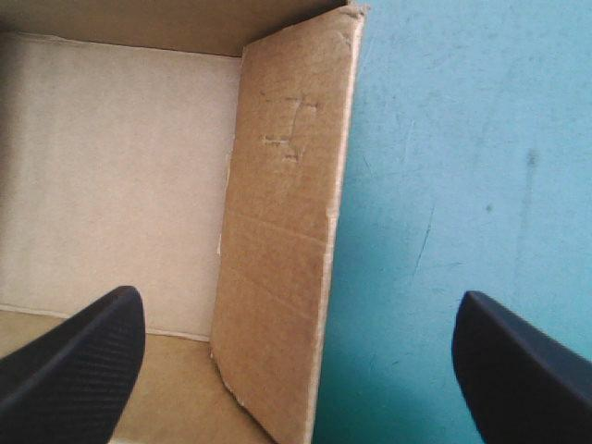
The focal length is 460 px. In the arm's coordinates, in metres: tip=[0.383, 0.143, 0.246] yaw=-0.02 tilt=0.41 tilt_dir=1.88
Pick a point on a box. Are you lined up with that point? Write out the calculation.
Box: at (173, 131)
Spot straight below the gripper: (317, 288)
Error right in the image: about -0.101 m
Error up in the image: about 0.078 m
Image right, in the arm's axes = (cos(yaw), sin(yaw)) = (cos(-0.02), sin(-0.02)) = (1.000, -0.020)
Image up, in the arm's axes = (-sin(yaw), cos(yaw)) = (0.020, 1.000)
Move = error right * image right + error up * image up = -0.101 * (1.000, -0.020) + 0.078 * (0.020, 1.000) = (-0.099, 0.080) m
Target = tip + move = (0.383, 0.143) + (-0.099, 0.080) = (0.284, 0.223) m
Length of the move = sqrt((-0.099)^2 + 0.080^2) = 0.127 m
Lined up (within 0.02 m)? 0.127 >= 0.02, so no
